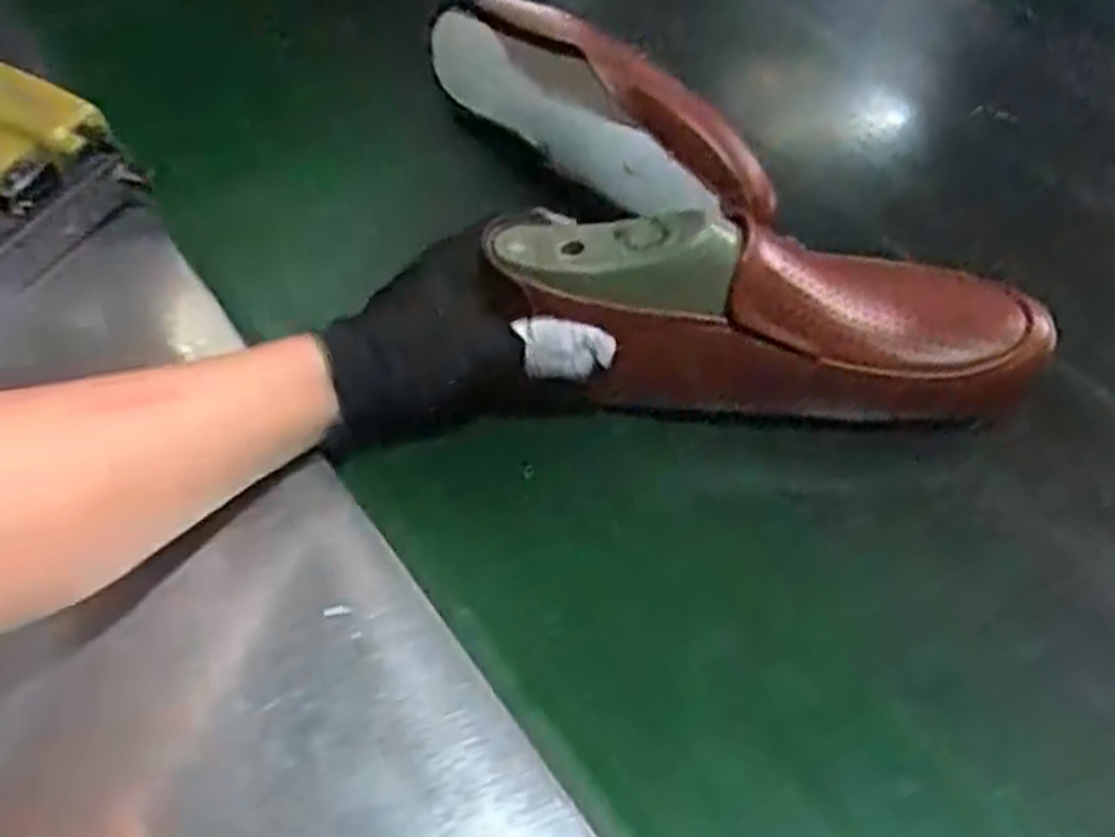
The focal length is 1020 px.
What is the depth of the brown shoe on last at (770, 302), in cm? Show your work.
Edges: (525, 298), (1058, 331)
Physical span ≈ 26.2 cm
Span in the image = √((1058 − 525)² + (331 − 298)²) = 534 px
Depth = focal length × physical span / span in the image = 1020 × 26.2 / 534 = 50.0 cm
